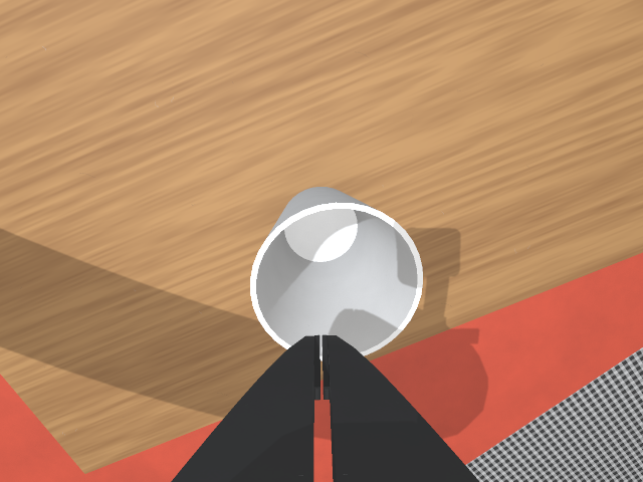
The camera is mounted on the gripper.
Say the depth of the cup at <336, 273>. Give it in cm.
Estimated at 29.8 centimeters.

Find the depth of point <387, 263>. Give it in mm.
Roughly 250 millimeters.

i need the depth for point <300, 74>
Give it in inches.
Roughly 10.9 inches from the viewpoint.

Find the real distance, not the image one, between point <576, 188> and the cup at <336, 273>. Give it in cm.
Straight line: 20.7 centimeters.

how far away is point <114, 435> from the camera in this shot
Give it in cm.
About 35.9 centimeters from the camera.

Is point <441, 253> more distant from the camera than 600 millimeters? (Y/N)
N

